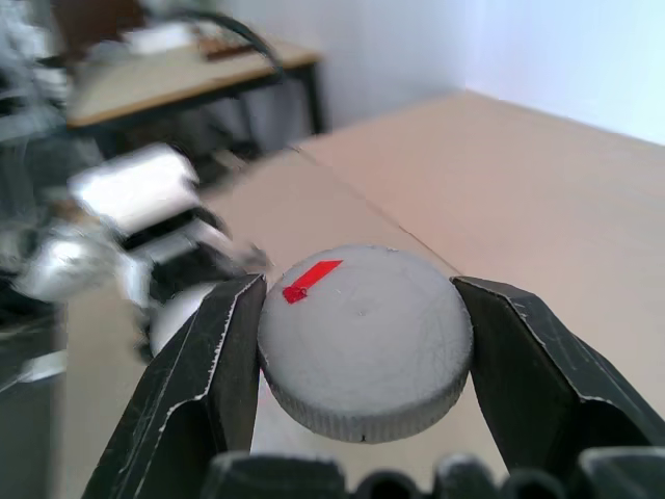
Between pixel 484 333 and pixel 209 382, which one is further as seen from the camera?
pixel 484 333

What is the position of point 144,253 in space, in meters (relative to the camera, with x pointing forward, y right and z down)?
(0.204, -0.092, 0.002)

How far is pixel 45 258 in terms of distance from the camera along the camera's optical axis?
1.040 feet

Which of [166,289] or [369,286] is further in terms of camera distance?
[166,289]

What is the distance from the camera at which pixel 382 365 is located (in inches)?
3.14

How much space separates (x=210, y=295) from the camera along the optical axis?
3.25 inches

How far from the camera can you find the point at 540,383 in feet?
0.211

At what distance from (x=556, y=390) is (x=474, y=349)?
26mm

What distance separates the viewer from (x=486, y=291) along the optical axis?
0.084 meters

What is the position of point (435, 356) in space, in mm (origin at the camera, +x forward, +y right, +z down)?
(81, 21, 21)

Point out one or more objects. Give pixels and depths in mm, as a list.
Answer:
- lid (365, 355): 82 mm

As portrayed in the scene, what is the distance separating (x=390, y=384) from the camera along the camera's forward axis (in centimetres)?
7.7

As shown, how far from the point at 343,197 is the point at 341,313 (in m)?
0.497

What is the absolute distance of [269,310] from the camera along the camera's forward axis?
95 millimetres

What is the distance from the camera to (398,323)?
0.285ft

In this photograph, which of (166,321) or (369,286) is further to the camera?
(166,321)

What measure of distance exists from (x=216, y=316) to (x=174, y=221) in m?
0.144

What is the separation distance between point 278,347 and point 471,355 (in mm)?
40
